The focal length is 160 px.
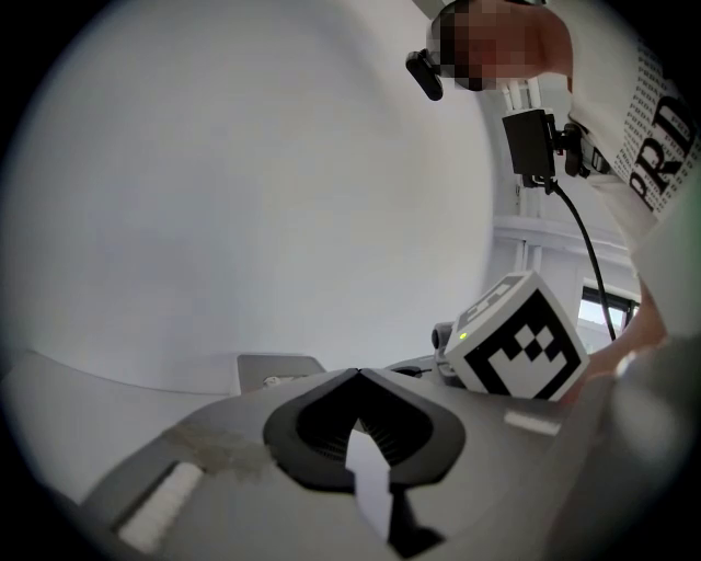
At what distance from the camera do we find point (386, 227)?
354 millimetres

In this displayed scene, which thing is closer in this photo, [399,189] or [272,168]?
[272,168]

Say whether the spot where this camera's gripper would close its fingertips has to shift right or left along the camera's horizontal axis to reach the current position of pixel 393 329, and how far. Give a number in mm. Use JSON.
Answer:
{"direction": "right", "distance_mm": 107}

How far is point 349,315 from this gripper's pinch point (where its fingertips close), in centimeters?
23.0

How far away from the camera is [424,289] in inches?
20.47

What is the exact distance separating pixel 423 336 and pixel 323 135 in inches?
26.81

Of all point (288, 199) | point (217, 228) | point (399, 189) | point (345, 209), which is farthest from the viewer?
point (399, 189)

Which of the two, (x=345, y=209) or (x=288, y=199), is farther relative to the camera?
(x=345, y=209)

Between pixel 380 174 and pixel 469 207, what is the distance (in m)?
0.69

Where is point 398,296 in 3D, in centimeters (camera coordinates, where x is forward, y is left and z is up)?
(42.9, -12.0, -3.9)

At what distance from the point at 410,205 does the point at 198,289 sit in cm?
46.9

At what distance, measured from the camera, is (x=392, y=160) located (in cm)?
32.6

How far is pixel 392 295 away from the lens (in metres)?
0.41

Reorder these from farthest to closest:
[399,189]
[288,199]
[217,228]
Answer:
[399,189] > [288,199] > [217,228]

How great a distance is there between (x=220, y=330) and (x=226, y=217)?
16.9cm

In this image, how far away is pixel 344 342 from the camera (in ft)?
1.14

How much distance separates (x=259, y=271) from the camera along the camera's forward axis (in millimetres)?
231

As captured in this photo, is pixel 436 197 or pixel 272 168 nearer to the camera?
pixel 272 168

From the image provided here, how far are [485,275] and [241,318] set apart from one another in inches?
70.83

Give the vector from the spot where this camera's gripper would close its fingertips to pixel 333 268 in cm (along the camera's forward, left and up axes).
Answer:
(18.9, 4.3, 7.7)

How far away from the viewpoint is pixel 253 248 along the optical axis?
219 mm

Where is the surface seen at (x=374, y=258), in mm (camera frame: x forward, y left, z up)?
(349, -45, 51)

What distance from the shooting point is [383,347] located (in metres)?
0.44

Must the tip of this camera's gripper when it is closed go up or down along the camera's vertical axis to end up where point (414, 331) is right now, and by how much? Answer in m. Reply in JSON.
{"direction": "down", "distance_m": 0.117}

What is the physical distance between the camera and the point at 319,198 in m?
0.26

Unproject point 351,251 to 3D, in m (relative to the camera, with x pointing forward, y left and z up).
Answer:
(0.313, 0.004, 0.058)

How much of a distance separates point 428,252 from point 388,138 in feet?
1.12
